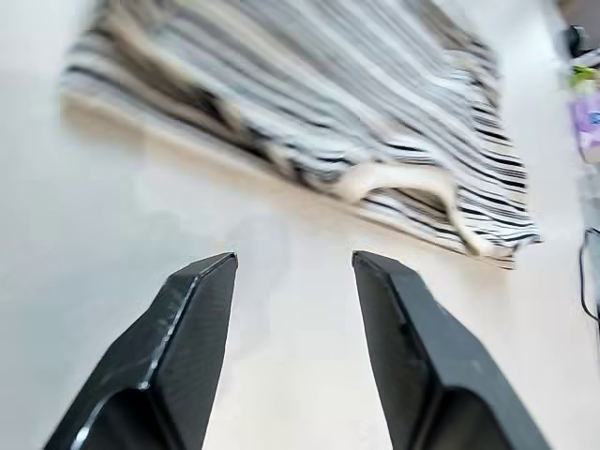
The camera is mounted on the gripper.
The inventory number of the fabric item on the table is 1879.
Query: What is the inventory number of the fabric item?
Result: 1879
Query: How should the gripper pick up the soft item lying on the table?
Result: Pinch a raised fold gently
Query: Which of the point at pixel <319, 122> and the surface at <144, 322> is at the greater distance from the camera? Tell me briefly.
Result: The farther one is the point at pixel <319, 122>.
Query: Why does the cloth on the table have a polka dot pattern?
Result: The cloth isn't dotted; it has a pattern of stripes.
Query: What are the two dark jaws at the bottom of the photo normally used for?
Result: Gripping and holding objects
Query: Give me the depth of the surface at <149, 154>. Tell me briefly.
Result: Its depth is about 12.4 cm.
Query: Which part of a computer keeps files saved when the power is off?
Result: The storage drive
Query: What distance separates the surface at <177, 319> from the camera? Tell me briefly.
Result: Around 6.0 cm.
